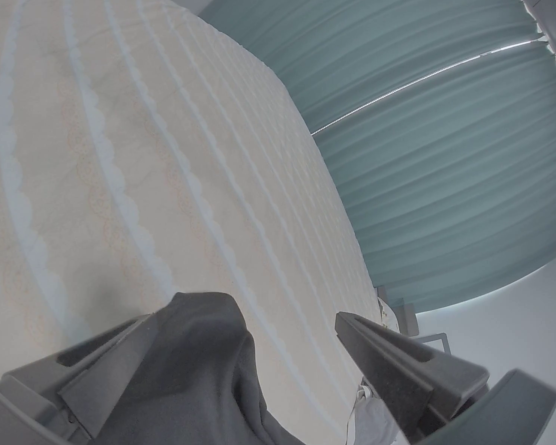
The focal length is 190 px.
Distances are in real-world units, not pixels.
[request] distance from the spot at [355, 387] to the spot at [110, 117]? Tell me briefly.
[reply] Close to 76.8 cm.
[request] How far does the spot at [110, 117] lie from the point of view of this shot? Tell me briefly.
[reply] 12.4 cm from the camera.
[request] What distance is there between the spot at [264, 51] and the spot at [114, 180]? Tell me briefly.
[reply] Best guess: 170.0 cm.
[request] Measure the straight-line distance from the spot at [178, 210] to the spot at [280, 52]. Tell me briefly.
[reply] Around 163.2 cm.
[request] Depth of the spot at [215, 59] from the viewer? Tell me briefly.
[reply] 36.1 cm, roughly.
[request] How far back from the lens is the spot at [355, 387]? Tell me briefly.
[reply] Roughly 45.3 cm.
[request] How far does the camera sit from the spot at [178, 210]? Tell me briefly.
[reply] I'd estimate 16.9 cm.
